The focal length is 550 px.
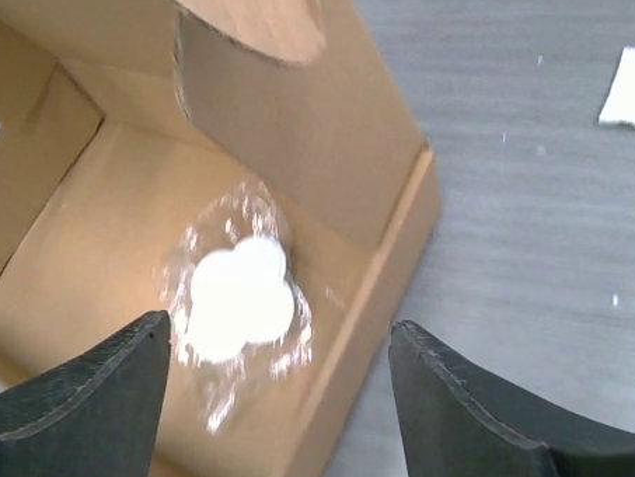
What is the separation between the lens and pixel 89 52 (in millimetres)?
298

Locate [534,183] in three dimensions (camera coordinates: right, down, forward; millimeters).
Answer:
(115, -29, 299)

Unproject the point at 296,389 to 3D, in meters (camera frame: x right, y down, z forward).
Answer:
(-0.011, 0.077, 0.277)

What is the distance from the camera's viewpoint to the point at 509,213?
29.5cm

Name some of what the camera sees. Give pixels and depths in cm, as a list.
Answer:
- packet [237,296]: 29.8 cm

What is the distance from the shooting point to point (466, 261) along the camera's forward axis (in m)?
0.288

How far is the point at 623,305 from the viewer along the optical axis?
262 mm

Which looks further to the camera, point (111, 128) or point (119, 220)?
point (111, 128)

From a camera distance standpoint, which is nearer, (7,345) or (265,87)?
(265,87)

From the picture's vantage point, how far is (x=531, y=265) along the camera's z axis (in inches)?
11.02

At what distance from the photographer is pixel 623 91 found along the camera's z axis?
0.310 meters

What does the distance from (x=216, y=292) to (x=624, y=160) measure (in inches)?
8.92

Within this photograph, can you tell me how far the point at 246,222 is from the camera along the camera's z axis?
0.327 meters

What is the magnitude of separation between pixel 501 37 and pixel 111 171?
26.6 centimetres

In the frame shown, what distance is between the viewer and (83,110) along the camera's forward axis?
373 mm

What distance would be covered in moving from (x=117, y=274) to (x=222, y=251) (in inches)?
2.87

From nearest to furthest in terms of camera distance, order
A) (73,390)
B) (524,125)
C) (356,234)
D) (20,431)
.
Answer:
(20,431) < (73,390) < (356,234) < (524,125)

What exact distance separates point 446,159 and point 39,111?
0.843 feet
